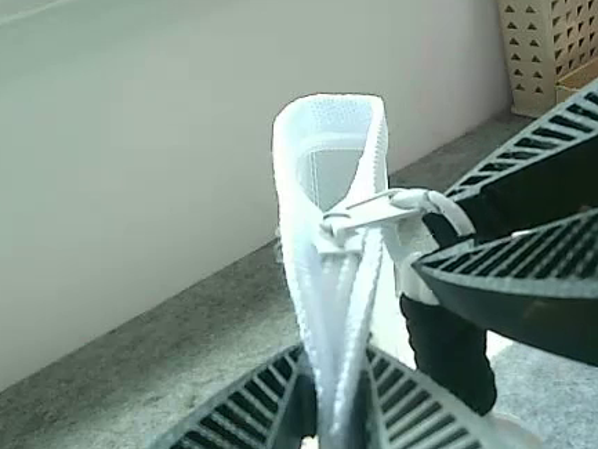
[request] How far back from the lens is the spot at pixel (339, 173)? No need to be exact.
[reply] 19 cm
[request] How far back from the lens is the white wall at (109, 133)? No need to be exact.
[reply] 48 cm
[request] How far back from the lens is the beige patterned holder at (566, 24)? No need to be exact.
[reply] 63 cm
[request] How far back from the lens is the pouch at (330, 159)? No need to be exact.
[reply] 19 cm
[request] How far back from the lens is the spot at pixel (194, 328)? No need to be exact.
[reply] 49 cm
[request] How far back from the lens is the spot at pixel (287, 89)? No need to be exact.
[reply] 55 cm
